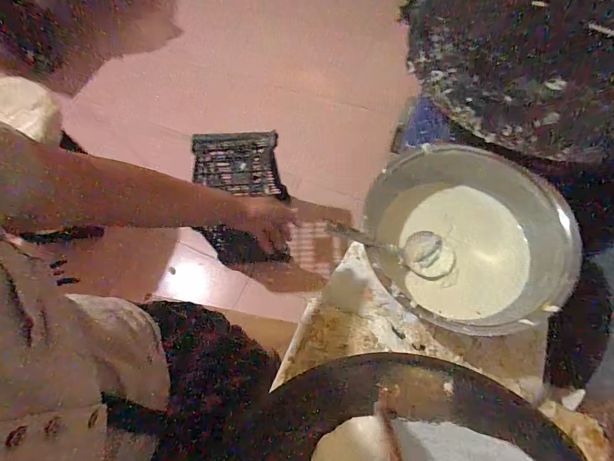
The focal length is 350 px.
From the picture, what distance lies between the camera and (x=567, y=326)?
2.506 ft

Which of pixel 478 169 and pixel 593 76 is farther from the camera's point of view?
pixel 478 169

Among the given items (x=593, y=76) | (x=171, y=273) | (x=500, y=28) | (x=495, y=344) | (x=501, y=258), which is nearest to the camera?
(x=500, y=28)

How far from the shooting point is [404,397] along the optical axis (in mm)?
439

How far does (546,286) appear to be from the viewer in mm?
703

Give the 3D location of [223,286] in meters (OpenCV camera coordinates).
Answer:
(-0.309, 0.210, 1.297)

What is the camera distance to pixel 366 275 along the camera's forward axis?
0.779m

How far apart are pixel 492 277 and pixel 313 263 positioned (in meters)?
0.658

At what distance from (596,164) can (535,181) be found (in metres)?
0.100

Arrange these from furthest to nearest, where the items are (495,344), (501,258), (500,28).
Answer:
(501,258), (495,344), (500,28)

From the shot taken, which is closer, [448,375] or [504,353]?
[448,375]

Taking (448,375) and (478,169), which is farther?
(478,169)

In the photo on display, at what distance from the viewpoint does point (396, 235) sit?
2.542 ft

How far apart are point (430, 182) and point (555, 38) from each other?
13.42 inches

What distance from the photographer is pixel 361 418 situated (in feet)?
1.401

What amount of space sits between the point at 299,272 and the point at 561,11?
1012mm

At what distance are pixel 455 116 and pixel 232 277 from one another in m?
0.937

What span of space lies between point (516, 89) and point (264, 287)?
977 millimetres

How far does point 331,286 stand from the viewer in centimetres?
77.2

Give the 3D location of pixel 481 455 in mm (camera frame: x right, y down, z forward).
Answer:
(205, 264, 409)

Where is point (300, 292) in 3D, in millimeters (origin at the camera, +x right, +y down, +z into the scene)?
(-24, 227, 1282)

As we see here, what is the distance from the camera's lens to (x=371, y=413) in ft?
1.402

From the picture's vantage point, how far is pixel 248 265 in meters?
1.318
